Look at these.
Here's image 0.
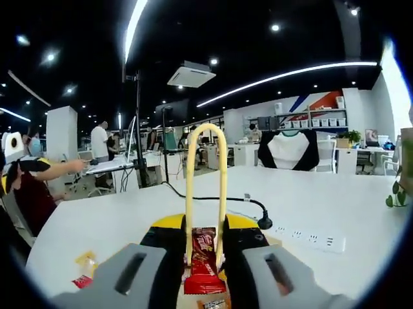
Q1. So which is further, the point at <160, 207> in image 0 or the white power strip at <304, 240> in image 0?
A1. point at <160, 207> in image 0

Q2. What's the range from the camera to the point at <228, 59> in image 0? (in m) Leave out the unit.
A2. 2.62

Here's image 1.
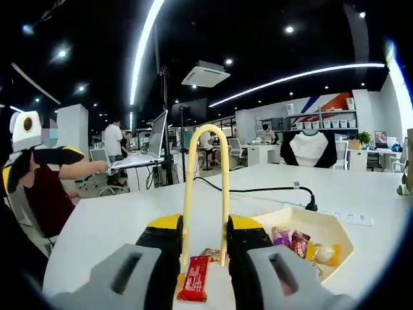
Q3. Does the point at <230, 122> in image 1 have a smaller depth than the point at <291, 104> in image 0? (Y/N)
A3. N

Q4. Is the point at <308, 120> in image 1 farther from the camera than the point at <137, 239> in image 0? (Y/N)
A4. Y

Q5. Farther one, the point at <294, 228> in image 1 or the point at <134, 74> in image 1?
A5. point at <134, 74> in image 1

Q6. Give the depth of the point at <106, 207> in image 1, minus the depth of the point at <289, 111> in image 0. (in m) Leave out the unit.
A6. -3.95

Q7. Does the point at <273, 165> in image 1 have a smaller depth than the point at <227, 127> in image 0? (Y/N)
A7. Y

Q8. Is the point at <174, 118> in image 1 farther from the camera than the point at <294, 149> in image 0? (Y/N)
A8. Y

